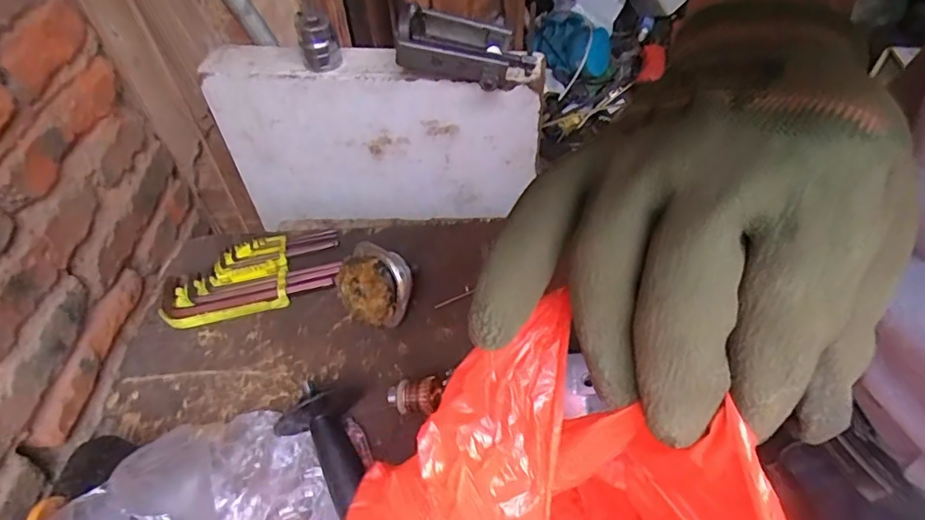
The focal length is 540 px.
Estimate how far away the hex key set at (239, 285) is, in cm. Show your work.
Opposite edges: (161, 301), (341, 261)
Real span ≈ 18.2 cm
Span in the image = sqrt((341 - 161)^2 + (301 - 261)^2) = 184 px
Distance = focal length * real span / span in the image = 540 * 18.2 / 184 = 53.4 cm
